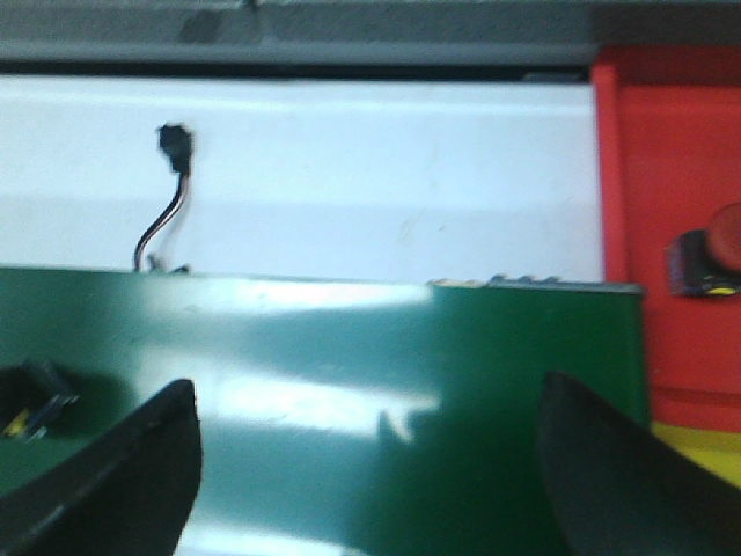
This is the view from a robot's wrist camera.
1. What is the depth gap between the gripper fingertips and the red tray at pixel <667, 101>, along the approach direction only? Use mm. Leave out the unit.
308
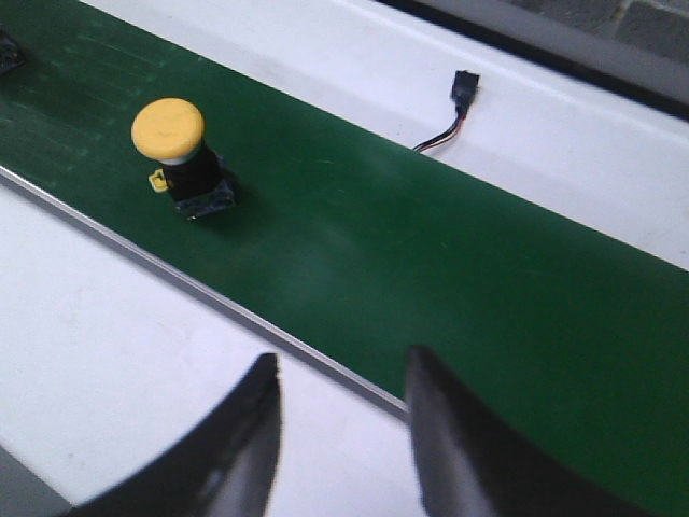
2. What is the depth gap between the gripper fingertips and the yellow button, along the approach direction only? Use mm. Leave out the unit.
182
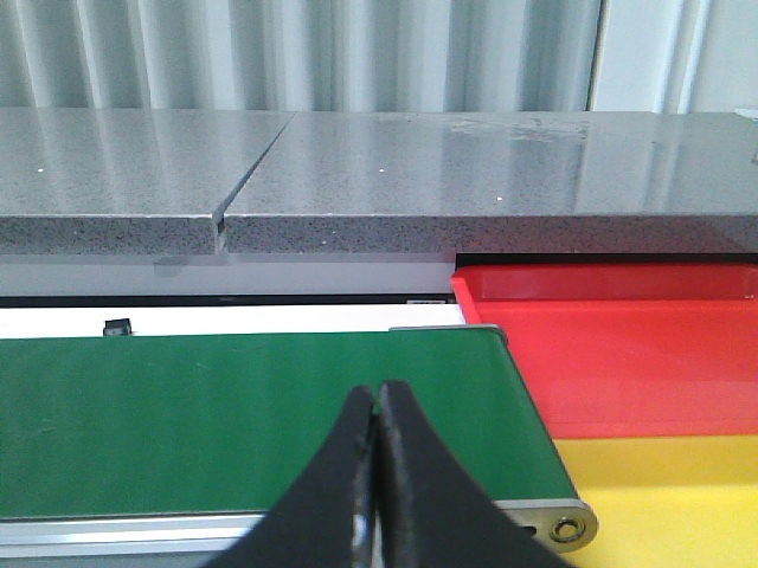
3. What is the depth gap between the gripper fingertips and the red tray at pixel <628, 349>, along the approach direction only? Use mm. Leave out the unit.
340
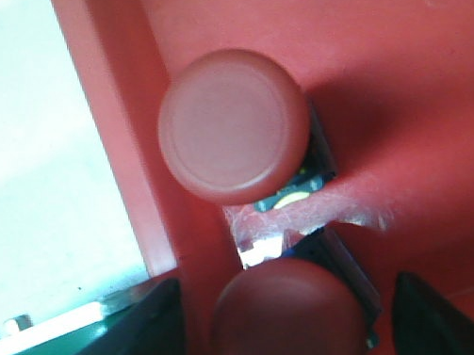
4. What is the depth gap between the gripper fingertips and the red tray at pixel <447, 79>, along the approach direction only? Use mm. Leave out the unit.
80
